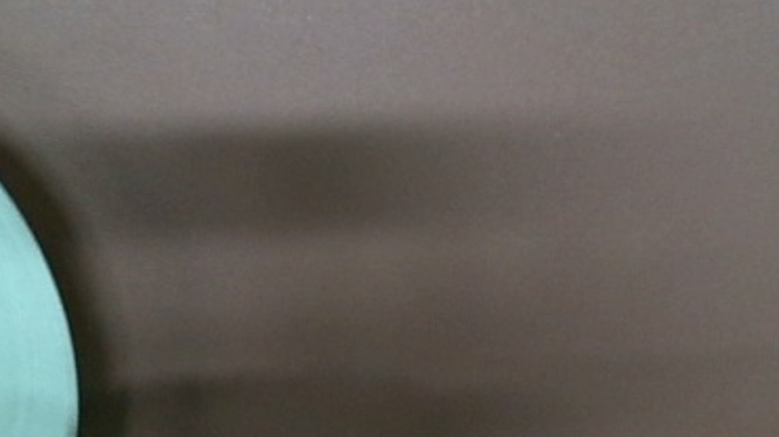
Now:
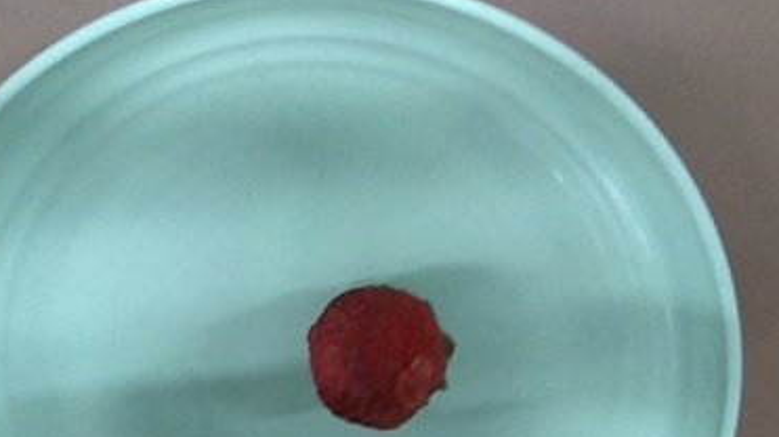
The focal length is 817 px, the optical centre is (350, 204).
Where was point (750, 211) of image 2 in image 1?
[151, 263]
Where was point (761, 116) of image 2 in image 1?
[159, 179]
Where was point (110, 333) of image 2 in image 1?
out of view
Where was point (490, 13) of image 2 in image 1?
out of view
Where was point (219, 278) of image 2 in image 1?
out of view
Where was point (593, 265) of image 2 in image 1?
out of view
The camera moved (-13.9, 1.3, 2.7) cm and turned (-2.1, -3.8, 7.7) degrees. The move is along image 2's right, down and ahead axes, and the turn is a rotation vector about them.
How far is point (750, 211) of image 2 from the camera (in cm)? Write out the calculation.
In image 1: (151, 263)
Lens distortion: small
Corrected for the turn = (151, 263) rotated by (2.1, 3.8, -7.7) degrees = (215, 255)
Parallax in x = 215 - 750 = -535 px
Pixels from centre = 215 - 350 = -135 px
Depth = (focal length × move right - pixels from centre × move ahead) / parallax = (817 × (-13.9) - (-135) × 2.7) / (-535) = (-11356.3 - (-364.5)) / (-535) = -10991.8 / (-535) = 20.5 cm
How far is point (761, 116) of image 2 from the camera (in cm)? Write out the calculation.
In image 1: (159, 179)
Lens distortion: small
Corrected for the turn = (159, 179) rotated by (2.1, 3.8, -7.7) degrees = (211, 172)
Parallax in x = 211 - 761 = -550 px
Pixels from centre = 211 - 350 = -139 px
Depth = (focal length × move right - pixels from centre × move ahead) / parallax = (817 × (-13.9) - (-139) × 2.7) / (-550) = (-11356.3 - (-375.3)) / (-550) = -10981 / (-550) = 20.0 cm
